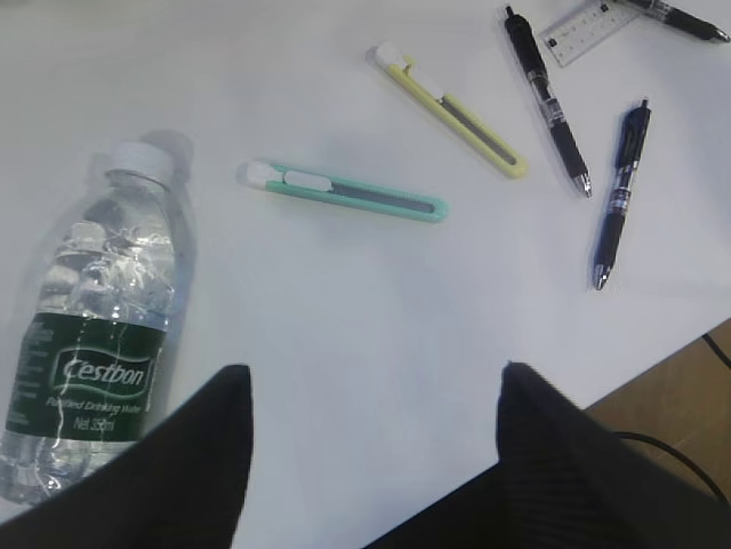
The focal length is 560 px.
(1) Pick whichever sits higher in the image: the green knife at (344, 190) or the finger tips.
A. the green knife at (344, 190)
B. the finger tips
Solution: A. the green knife at (344, 190)
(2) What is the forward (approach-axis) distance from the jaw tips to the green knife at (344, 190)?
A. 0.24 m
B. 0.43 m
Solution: A. 0.24 m
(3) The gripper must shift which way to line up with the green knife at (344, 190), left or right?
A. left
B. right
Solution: A. left
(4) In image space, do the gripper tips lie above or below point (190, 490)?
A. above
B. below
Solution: A. above
